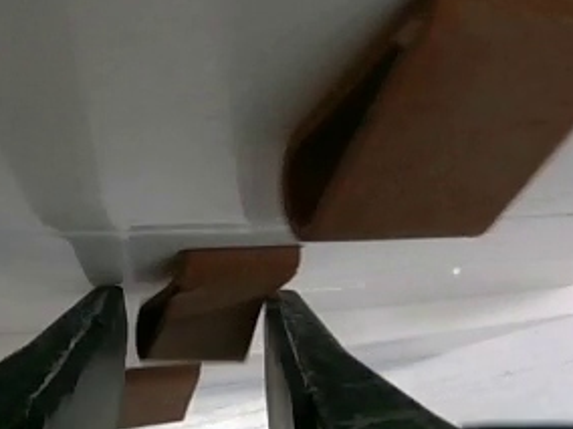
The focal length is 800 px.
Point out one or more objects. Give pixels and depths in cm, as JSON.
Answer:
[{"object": "small brown drawer handle", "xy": [218, 295], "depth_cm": 14.3}, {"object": "larger brown handle", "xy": [467, 97], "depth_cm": 8.2}]

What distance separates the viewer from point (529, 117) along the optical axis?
0.087m

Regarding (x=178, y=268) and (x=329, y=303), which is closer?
(x=178, y=268)

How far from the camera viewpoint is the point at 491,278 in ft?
0.633

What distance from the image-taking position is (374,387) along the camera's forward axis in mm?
97

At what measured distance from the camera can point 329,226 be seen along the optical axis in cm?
9.9

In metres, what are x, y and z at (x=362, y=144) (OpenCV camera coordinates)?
(0.008, -0.008, 0.086)

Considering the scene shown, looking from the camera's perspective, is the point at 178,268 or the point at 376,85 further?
the point at 178,268

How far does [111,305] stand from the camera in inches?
5.49

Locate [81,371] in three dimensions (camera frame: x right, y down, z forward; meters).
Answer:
(-0.030, 0.023, 0.114)

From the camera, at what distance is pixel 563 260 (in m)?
0.190

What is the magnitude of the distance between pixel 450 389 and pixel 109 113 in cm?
22.9

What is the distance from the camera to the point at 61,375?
0.105 metres

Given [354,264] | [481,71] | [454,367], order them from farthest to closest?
[454,367] > [354,264] > [481,71]

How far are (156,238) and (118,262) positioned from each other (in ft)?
0.044

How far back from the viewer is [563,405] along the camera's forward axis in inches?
11.90

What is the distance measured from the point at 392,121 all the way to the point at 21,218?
0.179ft
